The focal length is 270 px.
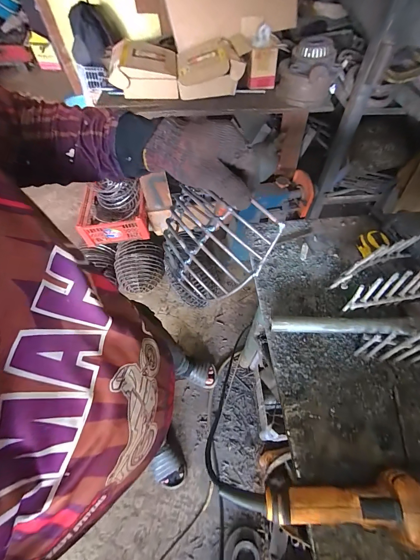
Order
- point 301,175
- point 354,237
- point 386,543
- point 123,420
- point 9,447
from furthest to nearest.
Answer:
1. point 301,175
2. point 354,237
3. point 386,543
4. point 123,420
5. point 9,447

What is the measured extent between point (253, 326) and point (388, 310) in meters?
0.455

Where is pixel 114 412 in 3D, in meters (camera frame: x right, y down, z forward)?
(-0.083, 0.115, 0.263)

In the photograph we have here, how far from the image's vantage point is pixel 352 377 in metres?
0.386

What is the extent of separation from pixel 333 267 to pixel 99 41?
1708 millimetres

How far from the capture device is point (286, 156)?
1219 millimetres

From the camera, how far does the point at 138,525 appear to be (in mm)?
1033

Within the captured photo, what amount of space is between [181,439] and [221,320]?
1.683ft

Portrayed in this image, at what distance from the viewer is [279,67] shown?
0.987 meters

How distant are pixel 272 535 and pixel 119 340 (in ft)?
3.464

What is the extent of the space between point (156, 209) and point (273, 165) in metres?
0.622

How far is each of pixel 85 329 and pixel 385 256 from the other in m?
0.448

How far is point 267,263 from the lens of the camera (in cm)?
47.1

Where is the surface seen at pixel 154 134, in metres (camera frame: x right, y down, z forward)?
(-0.058, -0.159, 0.282)

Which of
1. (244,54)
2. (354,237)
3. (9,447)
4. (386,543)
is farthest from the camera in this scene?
(244,54)

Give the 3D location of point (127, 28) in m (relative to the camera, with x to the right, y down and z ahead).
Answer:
(-0.498, -1.561, 1.563)

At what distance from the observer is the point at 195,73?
0.962m

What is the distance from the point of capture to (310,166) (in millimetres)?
1466

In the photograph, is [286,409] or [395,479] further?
[286,409]

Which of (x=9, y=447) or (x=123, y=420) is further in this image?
(x=123, y=420)

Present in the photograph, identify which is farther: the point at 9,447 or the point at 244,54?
the point at 244,54

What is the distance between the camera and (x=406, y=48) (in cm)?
95.9

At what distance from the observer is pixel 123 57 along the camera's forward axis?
960 mm
